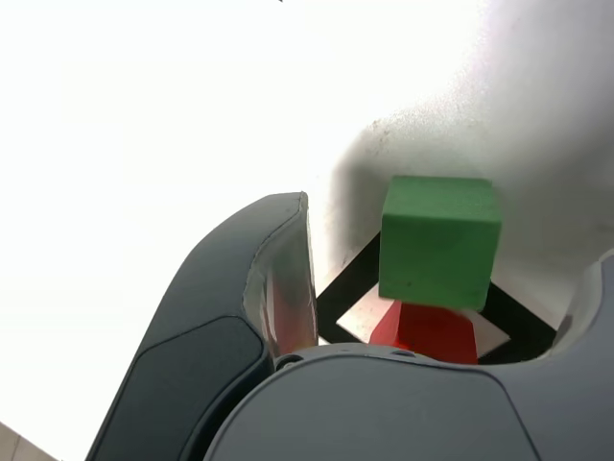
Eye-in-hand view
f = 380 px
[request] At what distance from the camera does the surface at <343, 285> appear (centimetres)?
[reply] 20.7 cm
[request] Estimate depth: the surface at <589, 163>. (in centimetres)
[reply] 14.2 cm
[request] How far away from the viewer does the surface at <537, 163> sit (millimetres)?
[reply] 148 mm
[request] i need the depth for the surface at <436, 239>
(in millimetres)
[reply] 134 mm
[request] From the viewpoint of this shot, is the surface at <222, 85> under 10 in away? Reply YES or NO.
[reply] YES
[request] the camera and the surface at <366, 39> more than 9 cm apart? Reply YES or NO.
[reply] YES
